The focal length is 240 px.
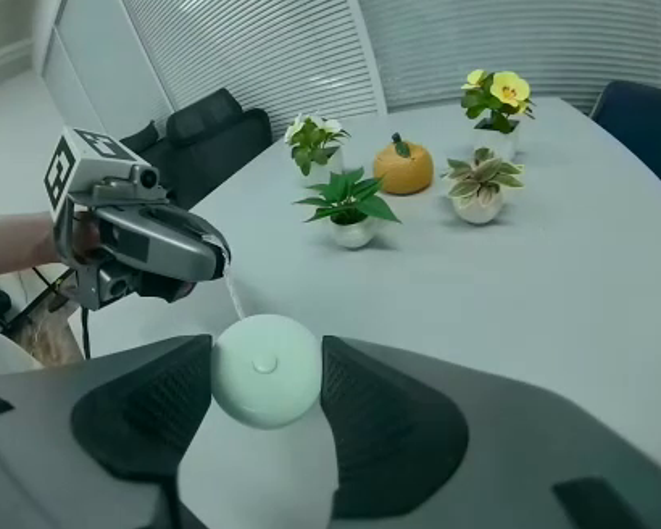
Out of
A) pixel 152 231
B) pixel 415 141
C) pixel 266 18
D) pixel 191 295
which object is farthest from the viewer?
pixel 266 18

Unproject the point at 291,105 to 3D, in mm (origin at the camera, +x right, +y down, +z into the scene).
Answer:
(-133, -633, 839)

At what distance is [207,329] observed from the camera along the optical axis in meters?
0.277

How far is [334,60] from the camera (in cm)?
67.9

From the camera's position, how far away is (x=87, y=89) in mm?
1002

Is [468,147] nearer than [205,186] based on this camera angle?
Yes

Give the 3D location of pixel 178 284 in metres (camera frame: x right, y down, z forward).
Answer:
(-0.128, 0.022, 0.183)

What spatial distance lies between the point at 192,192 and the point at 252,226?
67.3cm

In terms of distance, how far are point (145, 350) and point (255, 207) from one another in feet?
1.505

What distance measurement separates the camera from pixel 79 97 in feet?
3.556

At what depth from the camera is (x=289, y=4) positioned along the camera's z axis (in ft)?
1.786

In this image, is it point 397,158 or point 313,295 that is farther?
point 397,158

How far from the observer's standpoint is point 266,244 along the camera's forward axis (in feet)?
1.256

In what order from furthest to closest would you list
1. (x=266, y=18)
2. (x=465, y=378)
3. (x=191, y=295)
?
1. (x=266, y=18)
2. (x=191, y=295)
3. (x=465, y=378)

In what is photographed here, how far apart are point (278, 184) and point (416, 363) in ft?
1.768

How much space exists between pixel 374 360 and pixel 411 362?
12mm

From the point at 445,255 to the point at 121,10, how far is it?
1.811m

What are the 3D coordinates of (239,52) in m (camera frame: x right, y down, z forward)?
(-0.326, -0.853, 0.705)

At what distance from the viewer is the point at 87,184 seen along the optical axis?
121 millimetres

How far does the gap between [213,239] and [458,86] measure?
2.926 feet

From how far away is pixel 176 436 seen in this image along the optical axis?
0.070 metres

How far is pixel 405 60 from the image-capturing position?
0.638 meters

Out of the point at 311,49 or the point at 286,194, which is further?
the point at 311,49
